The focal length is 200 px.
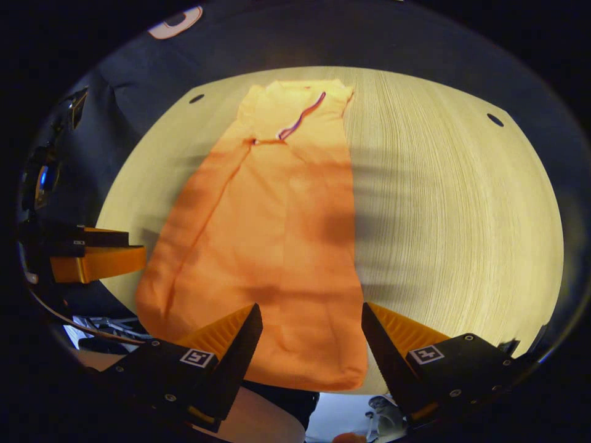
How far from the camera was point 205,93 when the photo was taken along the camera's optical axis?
47.2 cm

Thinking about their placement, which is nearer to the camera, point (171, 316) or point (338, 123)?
point (171, 316)

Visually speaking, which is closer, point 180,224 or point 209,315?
point 209,315

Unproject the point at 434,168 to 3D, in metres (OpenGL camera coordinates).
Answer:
(0.193, 0.087, -0.217)

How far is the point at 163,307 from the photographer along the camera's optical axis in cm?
20.5

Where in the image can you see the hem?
(311,385)

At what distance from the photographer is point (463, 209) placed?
188 mm

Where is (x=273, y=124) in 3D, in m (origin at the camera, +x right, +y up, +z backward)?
(-0.039, 0.181, -0.286)

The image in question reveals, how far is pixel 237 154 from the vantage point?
0.278 meters

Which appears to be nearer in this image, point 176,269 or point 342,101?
point 176,269

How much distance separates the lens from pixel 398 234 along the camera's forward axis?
0.197m

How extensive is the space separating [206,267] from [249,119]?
11.58 inches

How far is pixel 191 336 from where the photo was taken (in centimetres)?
8.6

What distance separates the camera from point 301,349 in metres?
0.166

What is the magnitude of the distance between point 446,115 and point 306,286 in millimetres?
445

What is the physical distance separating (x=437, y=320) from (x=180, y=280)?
320mm

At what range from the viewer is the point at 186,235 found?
24.2cm

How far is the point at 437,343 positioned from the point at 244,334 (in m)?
0.110
